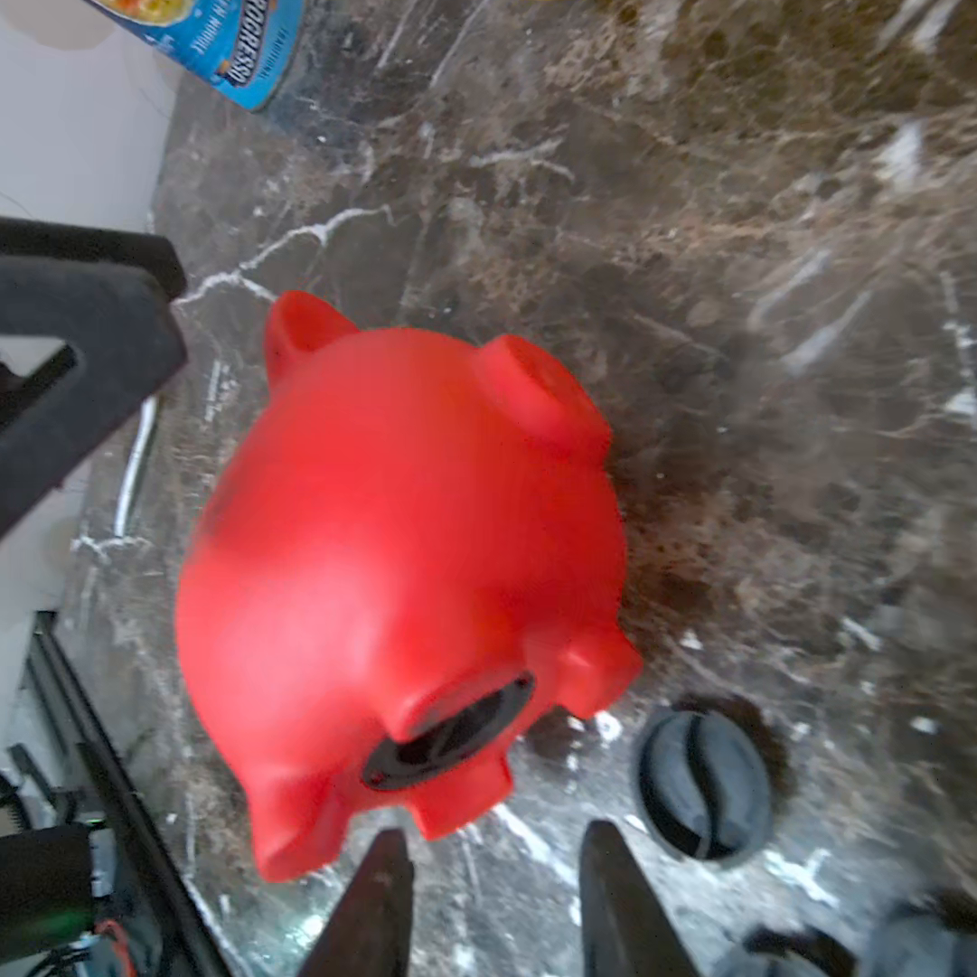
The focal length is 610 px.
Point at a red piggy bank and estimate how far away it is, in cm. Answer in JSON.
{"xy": [405, 572], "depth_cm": 11.3}
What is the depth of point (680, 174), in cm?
18.3
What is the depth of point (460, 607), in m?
0.113
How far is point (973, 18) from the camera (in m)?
0.138
